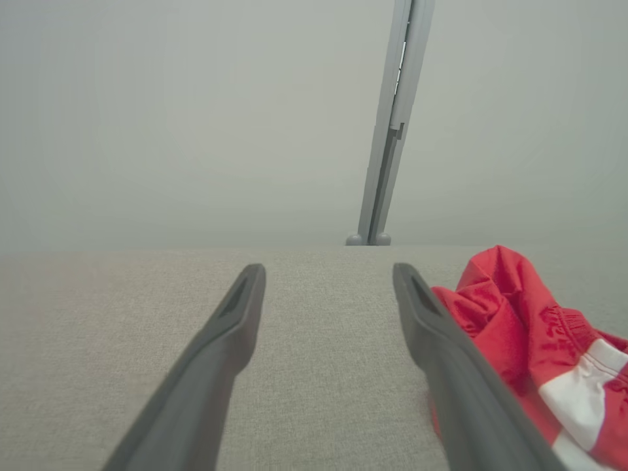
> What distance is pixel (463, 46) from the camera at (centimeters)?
The depth is 60.2 centimeters.
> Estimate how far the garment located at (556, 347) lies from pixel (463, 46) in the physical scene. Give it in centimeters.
60.5 centimeters
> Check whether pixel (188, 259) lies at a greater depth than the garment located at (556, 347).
yes
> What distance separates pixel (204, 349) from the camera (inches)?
Estimated at 2.8 inches.
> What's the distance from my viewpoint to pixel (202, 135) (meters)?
Its depth is about 0.622 meters.
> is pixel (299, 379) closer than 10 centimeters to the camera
no
